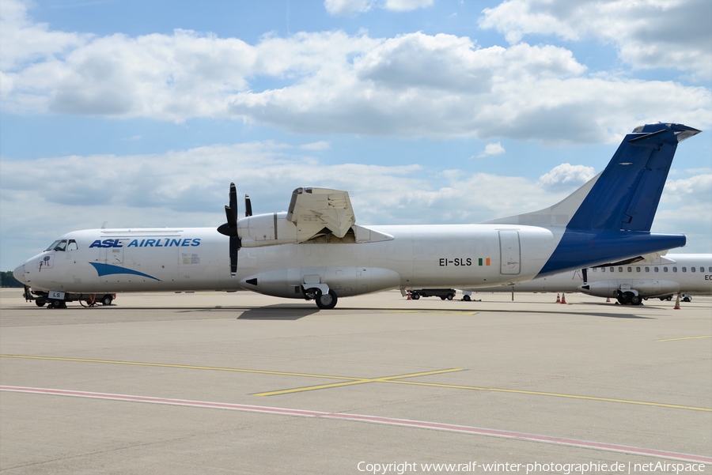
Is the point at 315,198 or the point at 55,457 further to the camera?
the point at 315,198

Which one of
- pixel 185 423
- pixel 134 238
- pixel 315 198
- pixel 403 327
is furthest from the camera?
pixel 134 238

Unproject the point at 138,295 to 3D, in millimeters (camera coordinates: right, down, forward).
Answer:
(-26535, 7031, 77875)

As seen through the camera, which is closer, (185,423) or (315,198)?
(185,423)

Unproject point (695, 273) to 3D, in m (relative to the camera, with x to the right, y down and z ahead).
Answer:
(23.47, 2.51, 44.19)

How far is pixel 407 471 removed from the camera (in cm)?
487

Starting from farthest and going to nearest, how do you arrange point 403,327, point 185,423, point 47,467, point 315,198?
point 315,198, point 403,327, point 185,423, point 47,467

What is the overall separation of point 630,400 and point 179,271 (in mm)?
24233

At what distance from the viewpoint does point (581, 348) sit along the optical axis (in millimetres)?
13641

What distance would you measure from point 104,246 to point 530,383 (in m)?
25.2

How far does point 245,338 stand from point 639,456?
11.0 meters

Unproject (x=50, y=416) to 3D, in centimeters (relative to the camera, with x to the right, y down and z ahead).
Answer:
(-317, 185, 662)

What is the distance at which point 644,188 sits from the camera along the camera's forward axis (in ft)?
95.0

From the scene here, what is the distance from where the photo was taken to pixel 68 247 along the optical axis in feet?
99.4

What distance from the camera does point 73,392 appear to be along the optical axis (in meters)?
7.99

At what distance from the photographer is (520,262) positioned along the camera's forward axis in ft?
93.4

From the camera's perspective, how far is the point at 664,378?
380 inches

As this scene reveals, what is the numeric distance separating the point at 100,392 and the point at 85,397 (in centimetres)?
32

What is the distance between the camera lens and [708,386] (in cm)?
901

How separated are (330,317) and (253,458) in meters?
18.0

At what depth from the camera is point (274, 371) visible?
32.4 ft

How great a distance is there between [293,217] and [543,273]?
38.2ft

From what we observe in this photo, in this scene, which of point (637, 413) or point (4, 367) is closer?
point (637, 413)
